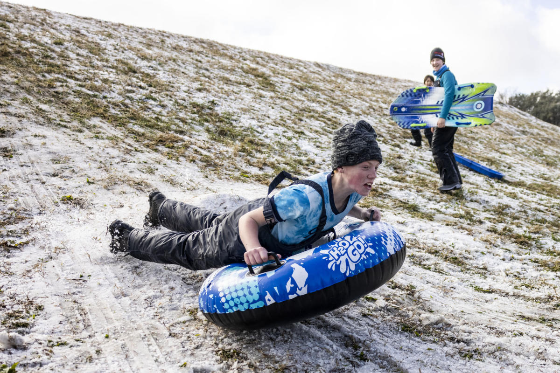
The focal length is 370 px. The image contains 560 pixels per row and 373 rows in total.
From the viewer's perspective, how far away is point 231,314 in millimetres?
2373

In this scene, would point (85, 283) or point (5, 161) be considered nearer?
point (85, 283)

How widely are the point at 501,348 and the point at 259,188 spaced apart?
13.3ft

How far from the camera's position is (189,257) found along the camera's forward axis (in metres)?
3.07

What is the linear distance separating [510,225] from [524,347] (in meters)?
3.72

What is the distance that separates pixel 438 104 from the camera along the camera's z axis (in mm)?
8430

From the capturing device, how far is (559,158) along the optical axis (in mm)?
14305

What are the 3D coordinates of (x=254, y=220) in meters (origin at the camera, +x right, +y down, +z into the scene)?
(-0.18, 0.23, 2.53)

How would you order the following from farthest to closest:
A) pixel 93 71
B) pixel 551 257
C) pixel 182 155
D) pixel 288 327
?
pixel 93 71, pixel 182 155, pixel 551 257, pixel 288 327

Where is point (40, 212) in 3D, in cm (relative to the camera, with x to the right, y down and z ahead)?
(-261, 29, 403)

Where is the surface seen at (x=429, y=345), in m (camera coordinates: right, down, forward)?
(1.13, 1.20, 2.79)

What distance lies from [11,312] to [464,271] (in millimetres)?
4356

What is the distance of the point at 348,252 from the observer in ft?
7.95

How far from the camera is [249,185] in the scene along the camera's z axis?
6191 mm

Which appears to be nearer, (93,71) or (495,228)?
(495,228)

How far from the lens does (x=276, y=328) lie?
2.72m

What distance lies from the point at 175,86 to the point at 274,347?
29.9 ft

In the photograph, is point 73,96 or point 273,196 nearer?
point 273,196

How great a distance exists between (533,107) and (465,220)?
32745mm

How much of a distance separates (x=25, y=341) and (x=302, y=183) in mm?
1998

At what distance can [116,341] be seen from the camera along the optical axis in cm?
239

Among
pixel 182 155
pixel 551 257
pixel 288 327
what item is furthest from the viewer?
pixel 182 155

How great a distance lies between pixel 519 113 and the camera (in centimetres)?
2212
